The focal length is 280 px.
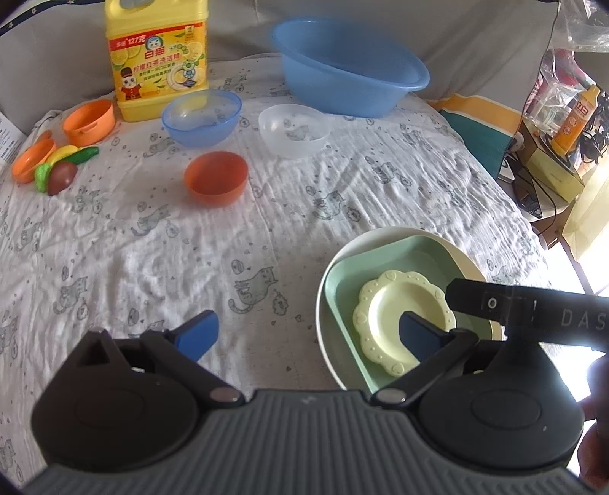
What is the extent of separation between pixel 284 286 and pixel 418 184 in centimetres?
23.1

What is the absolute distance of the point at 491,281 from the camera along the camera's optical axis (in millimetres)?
278

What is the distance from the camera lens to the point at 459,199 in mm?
349

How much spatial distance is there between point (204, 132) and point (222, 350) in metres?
0.24

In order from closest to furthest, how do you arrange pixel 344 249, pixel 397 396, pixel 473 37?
pixel 397 396, pixel 344 249, pixel 473 37

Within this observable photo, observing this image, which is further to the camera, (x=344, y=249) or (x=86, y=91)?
(x=86, y=91)

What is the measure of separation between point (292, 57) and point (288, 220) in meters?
0.24

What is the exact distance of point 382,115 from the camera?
1.401 ft

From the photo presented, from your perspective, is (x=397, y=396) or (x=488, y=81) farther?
(x=488, y=81)

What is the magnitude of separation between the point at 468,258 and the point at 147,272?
1.046 feet

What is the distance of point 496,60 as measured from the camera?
41.5 cm

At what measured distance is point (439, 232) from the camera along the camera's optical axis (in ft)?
1.00

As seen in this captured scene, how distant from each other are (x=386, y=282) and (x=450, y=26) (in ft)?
1.94

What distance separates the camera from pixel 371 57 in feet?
1.54

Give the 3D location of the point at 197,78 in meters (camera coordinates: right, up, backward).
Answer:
(-0.161, 0.244, -0.342)

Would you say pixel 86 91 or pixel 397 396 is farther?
pixel 86 91

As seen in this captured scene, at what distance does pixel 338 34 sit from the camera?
44.9 centimetres

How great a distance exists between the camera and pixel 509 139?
434 millimetres

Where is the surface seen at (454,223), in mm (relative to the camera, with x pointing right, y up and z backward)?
(183, 26, -317)

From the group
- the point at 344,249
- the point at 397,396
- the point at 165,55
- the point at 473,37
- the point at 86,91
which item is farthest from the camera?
the point at 473,37

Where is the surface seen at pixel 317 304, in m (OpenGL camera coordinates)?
(0.008, -0.046, -0.217)

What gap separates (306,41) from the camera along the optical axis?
0.45 m

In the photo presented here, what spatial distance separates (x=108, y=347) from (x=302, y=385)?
16.0cm
